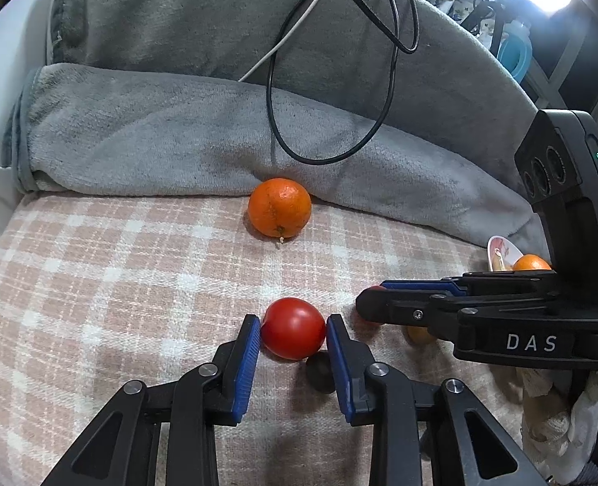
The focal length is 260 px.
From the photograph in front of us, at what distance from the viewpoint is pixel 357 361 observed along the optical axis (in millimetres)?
84

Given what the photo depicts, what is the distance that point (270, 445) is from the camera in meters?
0.09

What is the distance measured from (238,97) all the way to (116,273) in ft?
0.47

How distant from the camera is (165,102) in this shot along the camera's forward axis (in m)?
0.14

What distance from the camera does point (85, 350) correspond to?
88 millimetres

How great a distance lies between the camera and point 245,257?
156 millimetres

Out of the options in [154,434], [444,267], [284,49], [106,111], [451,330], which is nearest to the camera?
[154,434]

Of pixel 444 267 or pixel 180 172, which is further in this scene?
pixel 444 267

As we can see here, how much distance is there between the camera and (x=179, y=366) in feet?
0.34

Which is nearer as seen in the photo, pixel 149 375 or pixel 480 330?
pixel 480 330

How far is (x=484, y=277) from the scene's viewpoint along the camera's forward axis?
0.423 ft

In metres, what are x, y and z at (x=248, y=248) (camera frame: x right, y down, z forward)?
(-0.032, 0.004, 0.161)

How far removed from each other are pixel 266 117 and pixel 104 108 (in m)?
0.12

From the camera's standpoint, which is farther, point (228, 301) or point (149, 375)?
point (228, 301)

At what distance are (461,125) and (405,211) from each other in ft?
0.39

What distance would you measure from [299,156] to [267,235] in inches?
2.18

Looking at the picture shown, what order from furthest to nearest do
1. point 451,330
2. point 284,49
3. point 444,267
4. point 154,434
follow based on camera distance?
point 444,267
point 284,49
point 451,330
point 154,434

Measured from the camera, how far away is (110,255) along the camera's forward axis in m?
0.12

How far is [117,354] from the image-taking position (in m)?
0.10

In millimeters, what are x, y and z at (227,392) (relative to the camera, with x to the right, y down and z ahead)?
(-23, 48, 69)

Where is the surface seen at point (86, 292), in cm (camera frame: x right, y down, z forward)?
(-12.0, 2.6, 10.5)

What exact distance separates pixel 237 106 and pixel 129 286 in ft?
0.45

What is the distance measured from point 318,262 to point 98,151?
179mm
